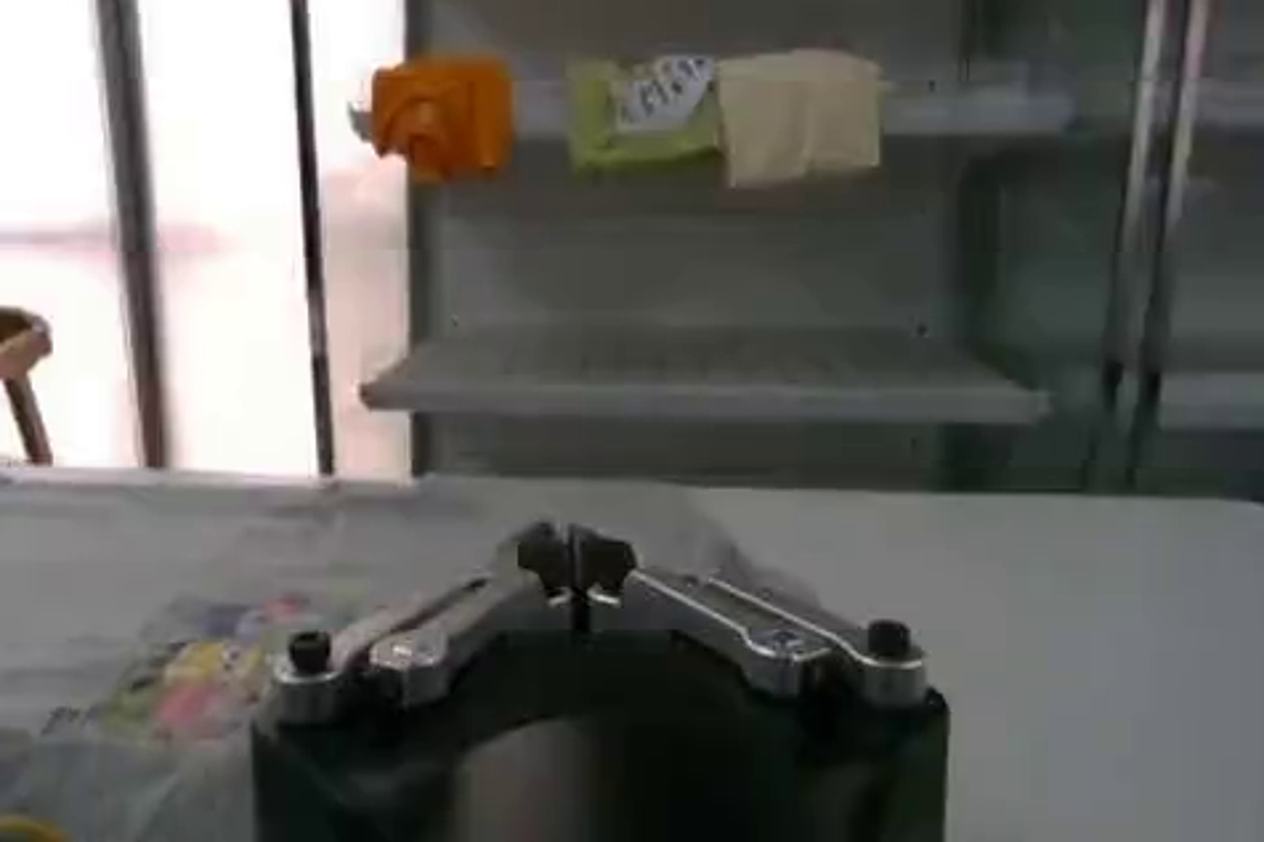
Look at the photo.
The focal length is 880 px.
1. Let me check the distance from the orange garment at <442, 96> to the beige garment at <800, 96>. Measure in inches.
17.5 in
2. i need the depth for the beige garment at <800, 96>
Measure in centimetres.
107.3 cm
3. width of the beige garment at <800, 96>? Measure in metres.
0.189 m
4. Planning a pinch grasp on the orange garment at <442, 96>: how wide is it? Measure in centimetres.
17.7 cm
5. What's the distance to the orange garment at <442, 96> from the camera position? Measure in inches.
43.9 in
